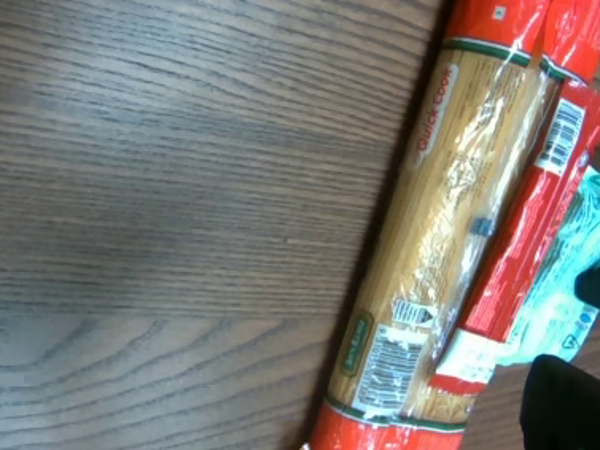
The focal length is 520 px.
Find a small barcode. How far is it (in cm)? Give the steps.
Location: (567, 121)
Edges: (549, 171), (574, 105)
Span in the image = sqrt((574 - 549)^2 + (171 - 105)^2) = 71 px
True span ≈ 3.2 cm
Distance = focal length * true span / span in the image = 520 * 3.2 / 71 = 23.4 cm
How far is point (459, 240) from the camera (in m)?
0.240
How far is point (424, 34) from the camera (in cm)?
24.4
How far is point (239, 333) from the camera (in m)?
0.246
